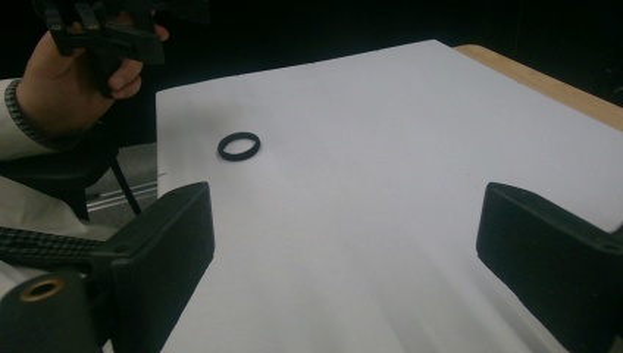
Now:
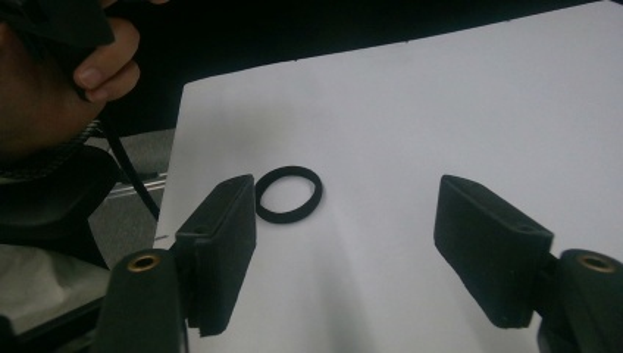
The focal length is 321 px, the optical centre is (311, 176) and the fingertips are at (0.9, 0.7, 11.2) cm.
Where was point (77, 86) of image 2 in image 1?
[108, 87]
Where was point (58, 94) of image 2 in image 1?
[90, 94]
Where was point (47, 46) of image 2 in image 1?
[92, 61]
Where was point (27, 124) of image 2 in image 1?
[70, 112]
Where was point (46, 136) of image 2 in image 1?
[76, 121]
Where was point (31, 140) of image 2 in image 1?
[67, 123]
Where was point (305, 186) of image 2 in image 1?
[251, 142]
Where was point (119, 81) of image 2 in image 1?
[132, 86]
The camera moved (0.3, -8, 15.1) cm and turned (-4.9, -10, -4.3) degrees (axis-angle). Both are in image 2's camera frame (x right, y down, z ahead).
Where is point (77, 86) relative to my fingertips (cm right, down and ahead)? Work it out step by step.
In image 1: (108, 87)
Lens distortion: small
Corrected for the turn = (108, 87) rotated by (4.9, 10, 4.3) degrees = (182, 54)
Parallax in x = 182 - 77 = 105 px
Pixels from centre = 182 - 311 = -129 px
Depth = (focal length × move right - pixels from centre × move ahead) / parallax = (321 × 0.3 - (-129) × 15.1) / 105 = (96.3 - (-1947.9)) / 105 = 2044.2 / 105 = 19.5 cm
Right of the camera ≈ -14.4 cm
Down from the camera ≈ -5.5 cm
Offset = (right, down, depth) - fingertips = (-14.4, -5.5, 19.5) - (0.9, 0.7, 11.2) = (-15.3, -6.2, 8.3) cm
Would closing now pinch that exact spot? no
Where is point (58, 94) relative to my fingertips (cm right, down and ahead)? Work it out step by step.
In image 1: (90, 94)
Lens distortion: small
Corrected for the turn = (90, 94) rotated by (4.9, 10, 4.3) degrees = (167, 60)
Parallax in x = 167 - 58 = 109 px
Pixels from centre = 167 - 311 = -144 px
Depth = (focal length × move right - pixels from centre × move ahead) / parallax = (321 × 0.3 - (-144) × 15.1) / 109 = (96.3 - (-2174.4)) / 109 = 2270.7 / 109 = 20.8 cm
Right of the camera ≈ -16.6 cm
Down from the camera ≈ -5.3 cm
Offset = (right, down, depth) - fingertips = (-16.6, -5.3, 20.8) - (0.9, 0.7, 11.2) = (-17.5, -6.0, 9.6) cm
Would closing now pinch that exact spot? no
